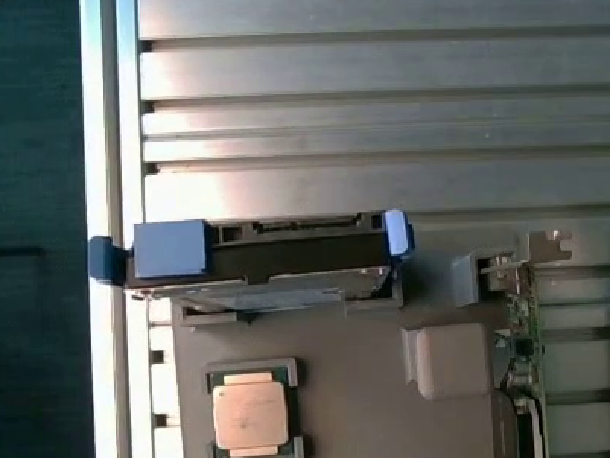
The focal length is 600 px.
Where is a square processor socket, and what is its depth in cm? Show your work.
Position in the image: (251, 422)
Endpoints: (248, 373), (252, 456)
Apparent span = √((252 - 248)² + (456 - 373)²) = 83 px
Real span ≈ 5.0 cm
Depth = focal length · real span / apparent span = 600 · 5.0 / 83 = 36.1 cm
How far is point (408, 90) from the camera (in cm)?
39.0
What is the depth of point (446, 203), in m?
0.39
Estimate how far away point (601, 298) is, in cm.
38.7
